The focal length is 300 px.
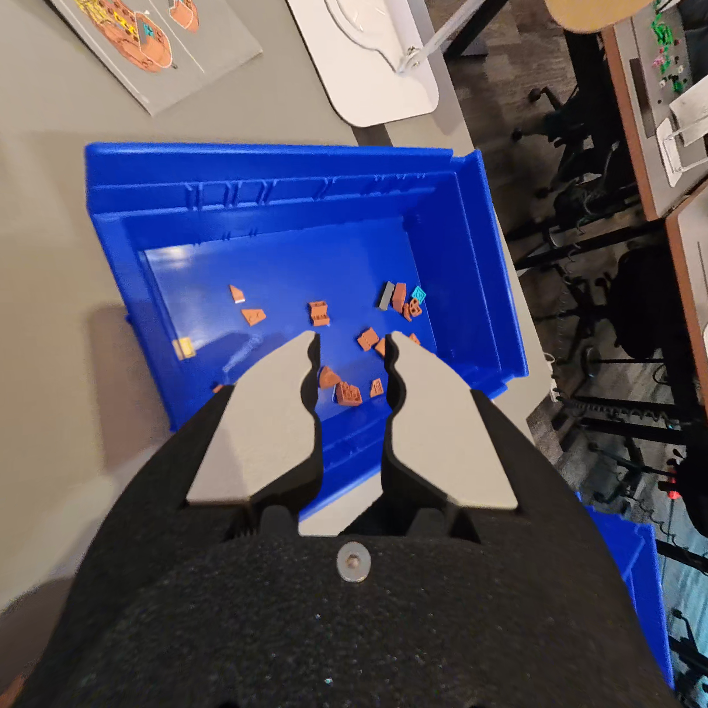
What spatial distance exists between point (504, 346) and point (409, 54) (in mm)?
333

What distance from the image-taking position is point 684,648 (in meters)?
2.425

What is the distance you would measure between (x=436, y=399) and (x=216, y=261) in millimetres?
231

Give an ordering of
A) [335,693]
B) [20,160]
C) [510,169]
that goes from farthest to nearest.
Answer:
1. [510,169]
2. [20,160]
3. [335,693]

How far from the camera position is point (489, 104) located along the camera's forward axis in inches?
67.86

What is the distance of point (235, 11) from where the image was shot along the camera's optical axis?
10.37 inches

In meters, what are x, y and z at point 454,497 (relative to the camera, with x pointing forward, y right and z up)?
(0.064, 0.022, -0.031)

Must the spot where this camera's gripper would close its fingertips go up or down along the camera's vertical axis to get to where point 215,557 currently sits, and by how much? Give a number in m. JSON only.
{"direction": "down", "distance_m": 0.042}

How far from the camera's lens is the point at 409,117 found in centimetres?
35.4

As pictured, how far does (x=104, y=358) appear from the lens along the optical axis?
0.702 ft

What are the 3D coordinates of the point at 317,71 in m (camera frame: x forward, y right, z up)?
(0.299, -0.037, 0.285)

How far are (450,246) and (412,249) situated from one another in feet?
0.172

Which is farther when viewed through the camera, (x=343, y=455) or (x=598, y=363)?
(x=598, y=363)

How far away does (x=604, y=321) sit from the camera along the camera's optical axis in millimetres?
2270

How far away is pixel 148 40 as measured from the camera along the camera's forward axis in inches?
8.97

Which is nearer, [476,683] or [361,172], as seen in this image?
[476,683]

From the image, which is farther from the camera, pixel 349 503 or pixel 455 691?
pixel 349 503

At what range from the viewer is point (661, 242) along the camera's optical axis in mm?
1180

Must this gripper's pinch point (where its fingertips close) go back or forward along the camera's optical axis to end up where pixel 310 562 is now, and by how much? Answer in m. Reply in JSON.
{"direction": "back", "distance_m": 0.095}

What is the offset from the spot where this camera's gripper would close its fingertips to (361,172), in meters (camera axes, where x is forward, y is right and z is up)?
(0.080, 0.006, 0.130)

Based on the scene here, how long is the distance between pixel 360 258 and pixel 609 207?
5.733ft

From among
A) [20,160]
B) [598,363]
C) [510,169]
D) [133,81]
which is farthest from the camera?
[598,363]

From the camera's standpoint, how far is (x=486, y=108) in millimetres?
1711

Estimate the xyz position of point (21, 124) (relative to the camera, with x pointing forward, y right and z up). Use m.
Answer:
(0.196, -0.220, 0.152)

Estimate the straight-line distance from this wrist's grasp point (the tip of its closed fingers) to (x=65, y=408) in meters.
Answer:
0.211

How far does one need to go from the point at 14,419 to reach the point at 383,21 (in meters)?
0.501

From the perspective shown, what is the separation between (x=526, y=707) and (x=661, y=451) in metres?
4.009
